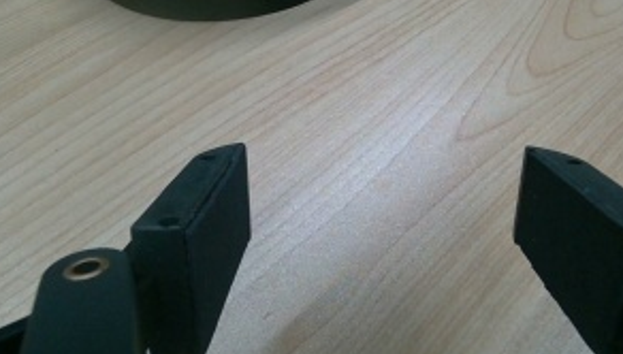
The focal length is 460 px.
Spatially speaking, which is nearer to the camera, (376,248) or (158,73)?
(376,248)

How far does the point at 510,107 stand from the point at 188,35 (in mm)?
132

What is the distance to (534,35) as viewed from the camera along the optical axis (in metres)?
0.184

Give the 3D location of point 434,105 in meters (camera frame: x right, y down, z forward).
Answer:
(0.045, -0.026, 0.165)

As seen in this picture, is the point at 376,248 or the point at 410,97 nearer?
the point at 376,248

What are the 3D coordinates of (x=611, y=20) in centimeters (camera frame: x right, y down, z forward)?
(12.8, -6.7, 18.6)

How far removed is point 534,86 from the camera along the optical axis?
0.550 feet

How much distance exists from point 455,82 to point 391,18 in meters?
0.044

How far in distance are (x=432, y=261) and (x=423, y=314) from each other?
0.62 inches

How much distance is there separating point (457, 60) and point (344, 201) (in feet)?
0.257

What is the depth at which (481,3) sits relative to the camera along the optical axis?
0.648 feet

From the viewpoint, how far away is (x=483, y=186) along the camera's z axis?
0.145m

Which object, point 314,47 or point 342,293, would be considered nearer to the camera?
point 342,293

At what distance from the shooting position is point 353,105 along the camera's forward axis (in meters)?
0.167

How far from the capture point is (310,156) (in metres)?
0.156

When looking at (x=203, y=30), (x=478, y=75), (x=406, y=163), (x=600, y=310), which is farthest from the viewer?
(x=203, y=30)

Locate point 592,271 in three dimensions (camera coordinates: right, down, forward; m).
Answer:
(0.045, 0.015, 0.073)

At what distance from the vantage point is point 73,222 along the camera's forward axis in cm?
14.6

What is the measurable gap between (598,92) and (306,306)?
13.2 centimetres

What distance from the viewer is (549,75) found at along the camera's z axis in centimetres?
17.0

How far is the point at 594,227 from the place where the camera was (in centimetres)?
7.2

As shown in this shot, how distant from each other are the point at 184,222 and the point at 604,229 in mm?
64

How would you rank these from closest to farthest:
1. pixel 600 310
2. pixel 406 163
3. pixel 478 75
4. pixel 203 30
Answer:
pixel 600 310 → pixel 406 163 → pixel 478 75 → pixel 203 30
